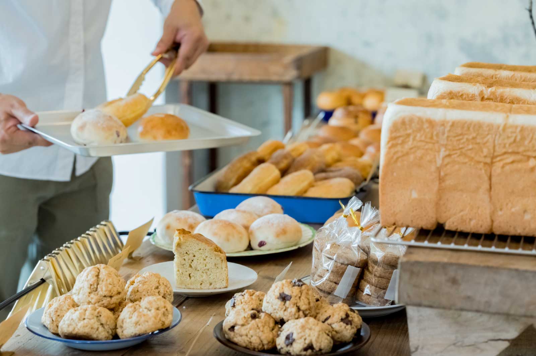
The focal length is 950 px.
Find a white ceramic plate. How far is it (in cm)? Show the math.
Pixel: (302, 243)
Edges: (154, 244), (313, 239)
Apparent size = sqrt((313 - 154)**2 + (244 - 239)**2) = 159 px
Actual size ~ 27.2 cm
Distance = focal length * actual size / apparent size = 950 * 27.2 / 159 = 162.5 cm
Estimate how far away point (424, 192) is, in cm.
122.2
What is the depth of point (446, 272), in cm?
113.0
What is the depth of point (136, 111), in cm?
189.2
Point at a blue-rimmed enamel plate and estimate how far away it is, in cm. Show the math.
Pixel: (93, 344)
Edges: (26, 328), (176, 326)
Apparent size = sqrt((176 - 26)**2 + (328 - 326)**2) = 150 px
Actual size ~ 19.1 cm
Distance = focal length * actual size / apparent size = 950 * 19.1 / 150 = 121.0 cm
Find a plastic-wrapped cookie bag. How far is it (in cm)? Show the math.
Pixel: (342, 254)
Edges: (327, 299), (359, 200)
Apparent size = sqrt((359 - 327)**2 + (299 - 200)**2) = 104 px
Actual size ~ 14.9 cm
Distance = focal length * actual size / apparent size = 950 * 14.9 / 104 = 136.1 cm
